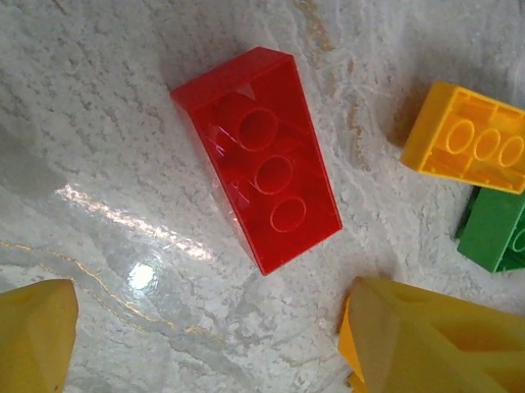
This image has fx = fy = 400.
If this camera image were flipped horizontally twice, which side of the orange brick @ <466, 137> would the long red brick @ <257, 172> be on: right or left? left
Cropping away the upper part of the picture bit by bit, which of the orange brick @ <466, 137> or the green brick @ <496, 229> is the last to remain? the green brick
Which direction should the long red brick @ <257, 172> be nudged, left or right, to bring it sideways toward the orange brick @ <466, 137> in the picture? right
If the gripper pulled the green brick @ <496, 229> sideways toward itself, which way would the green brick @ <496, 229> slide, right or left, from the camera's view? left
Suppose the gripper picks items starting from the bottom of the frame and working up. Which of the orange brick @ <466, 137> or the green brick @ <496, 229> does it pick first? the green brick
